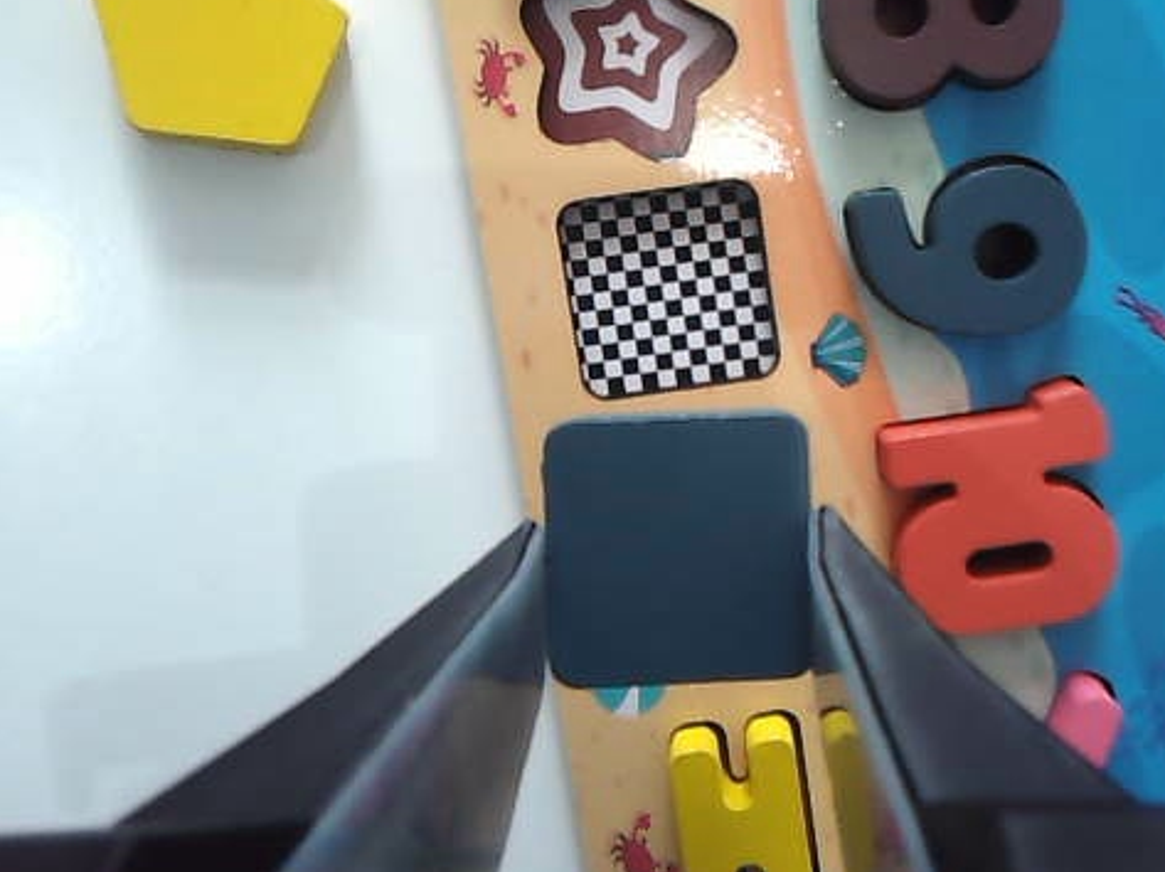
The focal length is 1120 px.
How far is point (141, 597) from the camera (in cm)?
17.8
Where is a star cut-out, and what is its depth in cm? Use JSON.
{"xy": [607, 89], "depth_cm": 18.6}
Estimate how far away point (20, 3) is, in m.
0.17
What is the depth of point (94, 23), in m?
0.17
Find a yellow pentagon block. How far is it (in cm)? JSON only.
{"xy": [222, 40], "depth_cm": 16.7}
